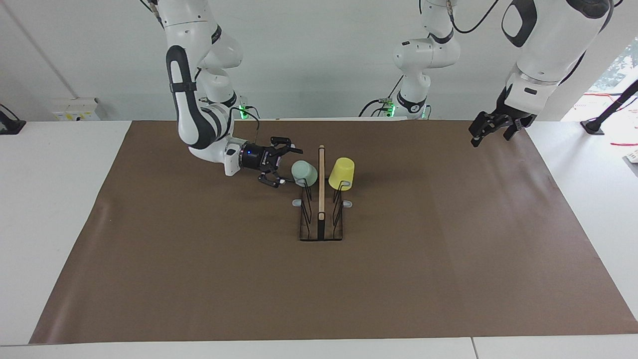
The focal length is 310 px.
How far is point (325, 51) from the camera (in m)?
1.680
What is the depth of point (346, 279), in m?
0.876
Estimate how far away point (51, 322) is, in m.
0.793
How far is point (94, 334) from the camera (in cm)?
78.1
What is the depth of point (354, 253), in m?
0.923
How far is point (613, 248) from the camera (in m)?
0.953
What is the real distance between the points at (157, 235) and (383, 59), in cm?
145.5
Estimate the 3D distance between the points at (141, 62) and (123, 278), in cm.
130.4
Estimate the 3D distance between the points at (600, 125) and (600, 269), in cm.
66.5
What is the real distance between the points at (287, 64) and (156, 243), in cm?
120.7
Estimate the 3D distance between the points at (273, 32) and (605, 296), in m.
1.667
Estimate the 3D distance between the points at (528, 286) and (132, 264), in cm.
114.2
